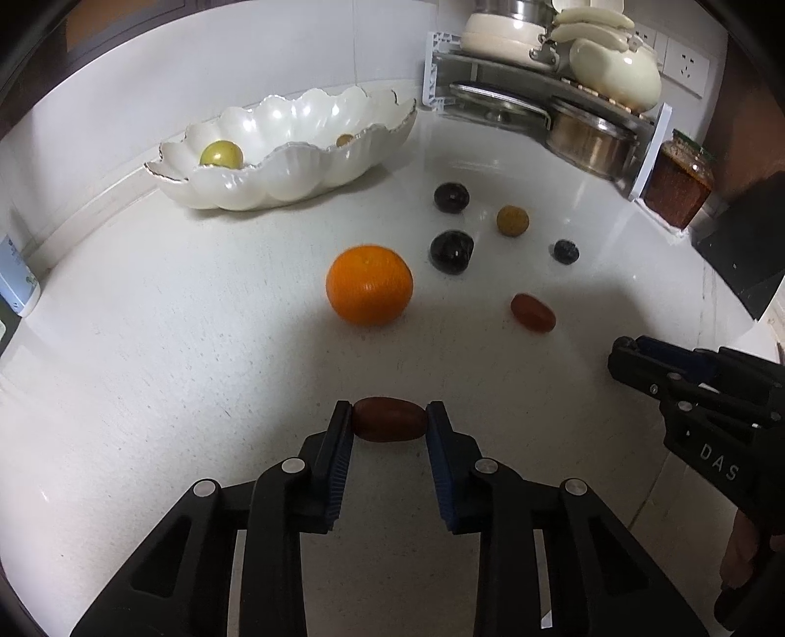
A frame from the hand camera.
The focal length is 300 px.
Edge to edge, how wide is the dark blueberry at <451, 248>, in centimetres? That'd be about 2.6 cm.
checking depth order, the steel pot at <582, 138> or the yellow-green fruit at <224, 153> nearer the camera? Should be the yellow-green fruit.
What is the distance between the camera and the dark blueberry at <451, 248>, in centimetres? I'd say 17.6 cm.
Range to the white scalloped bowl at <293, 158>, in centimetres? It's 16.9 cm away.
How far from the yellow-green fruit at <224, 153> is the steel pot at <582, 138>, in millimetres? approx 465 mm
